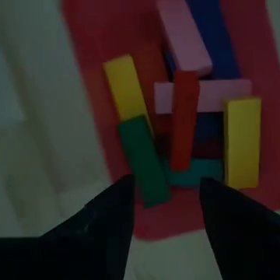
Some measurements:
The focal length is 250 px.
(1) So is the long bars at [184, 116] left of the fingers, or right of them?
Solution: right
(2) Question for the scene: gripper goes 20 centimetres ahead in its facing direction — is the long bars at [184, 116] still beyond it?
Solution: no
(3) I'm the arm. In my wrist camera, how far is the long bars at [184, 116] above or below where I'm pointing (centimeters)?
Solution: 1.0 centimetres up
